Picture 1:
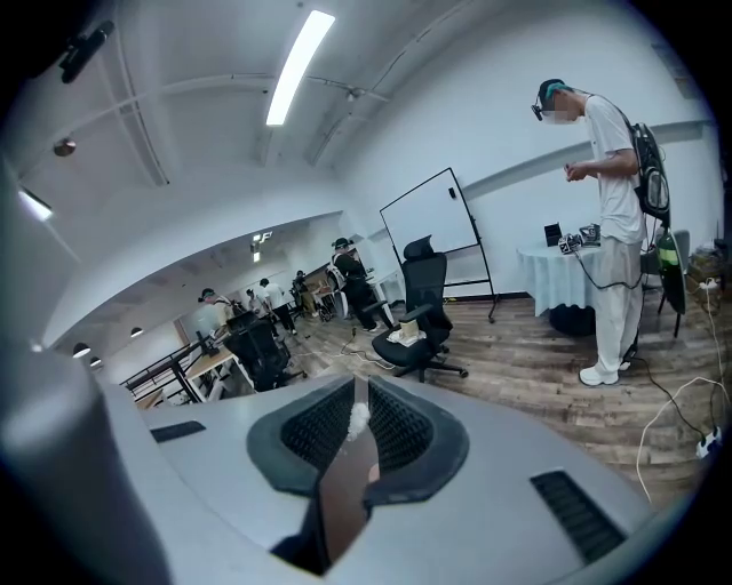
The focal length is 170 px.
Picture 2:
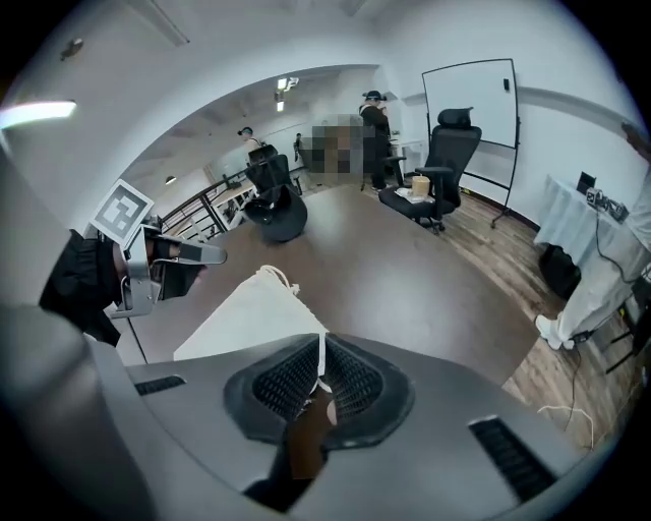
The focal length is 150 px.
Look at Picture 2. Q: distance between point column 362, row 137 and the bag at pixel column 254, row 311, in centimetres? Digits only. 247
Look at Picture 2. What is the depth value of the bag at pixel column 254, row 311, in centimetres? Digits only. 23
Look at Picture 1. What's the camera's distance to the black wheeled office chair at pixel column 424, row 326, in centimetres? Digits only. 104
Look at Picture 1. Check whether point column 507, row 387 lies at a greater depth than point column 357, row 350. no
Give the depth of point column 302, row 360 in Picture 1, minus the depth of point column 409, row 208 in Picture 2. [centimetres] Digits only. 168
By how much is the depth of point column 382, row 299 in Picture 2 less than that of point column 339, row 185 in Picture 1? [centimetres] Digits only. 280
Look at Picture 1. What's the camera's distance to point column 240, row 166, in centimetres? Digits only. 200
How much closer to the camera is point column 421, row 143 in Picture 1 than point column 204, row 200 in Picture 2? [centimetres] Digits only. 34
